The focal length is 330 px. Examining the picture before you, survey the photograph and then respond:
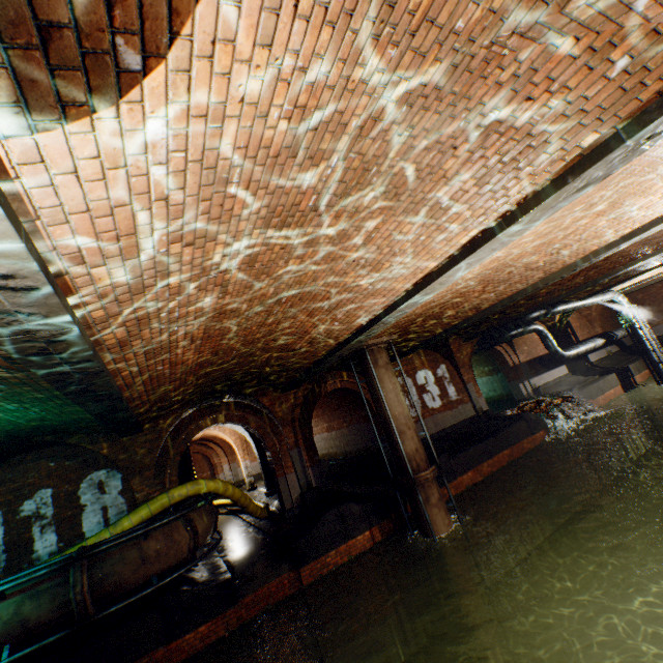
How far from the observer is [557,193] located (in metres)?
3.49

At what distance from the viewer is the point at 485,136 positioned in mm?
2865

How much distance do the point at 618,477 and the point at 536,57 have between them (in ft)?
68.6

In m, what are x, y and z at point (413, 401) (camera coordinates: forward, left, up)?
(10.59, -2.63, -2.23)

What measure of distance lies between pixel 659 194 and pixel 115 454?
14.2 m

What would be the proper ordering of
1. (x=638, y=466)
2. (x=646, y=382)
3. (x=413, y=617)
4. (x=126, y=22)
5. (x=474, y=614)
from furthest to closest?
(x=646, y=382) > (x=638, y=466) > (x=413, y=617) > (x=474, y=614) > (x=126, y=22)

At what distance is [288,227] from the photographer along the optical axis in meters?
3.33

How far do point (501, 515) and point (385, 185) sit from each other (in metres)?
14.3

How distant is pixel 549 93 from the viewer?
2.58m

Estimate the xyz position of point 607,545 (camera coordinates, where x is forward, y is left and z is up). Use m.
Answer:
(12.68, -10.56, -8.18)

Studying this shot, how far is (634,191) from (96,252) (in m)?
7.66

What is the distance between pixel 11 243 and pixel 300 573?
1057 centimetres

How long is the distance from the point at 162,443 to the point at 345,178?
10.8 m

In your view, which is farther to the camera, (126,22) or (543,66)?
(543,66)

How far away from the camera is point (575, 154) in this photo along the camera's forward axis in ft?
10.5

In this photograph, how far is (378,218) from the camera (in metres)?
3.67

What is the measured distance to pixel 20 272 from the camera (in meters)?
2.02

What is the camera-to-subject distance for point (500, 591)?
1148cm

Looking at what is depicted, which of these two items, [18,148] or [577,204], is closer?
[18,148]

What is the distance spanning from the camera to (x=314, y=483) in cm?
1251

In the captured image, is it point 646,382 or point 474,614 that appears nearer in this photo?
point 474,614

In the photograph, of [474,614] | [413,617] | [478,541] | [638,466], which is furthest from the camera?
[638,466]

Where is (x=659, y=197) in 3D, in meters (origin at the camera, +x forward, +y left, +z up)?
(5.84, -5.78, 2.36)
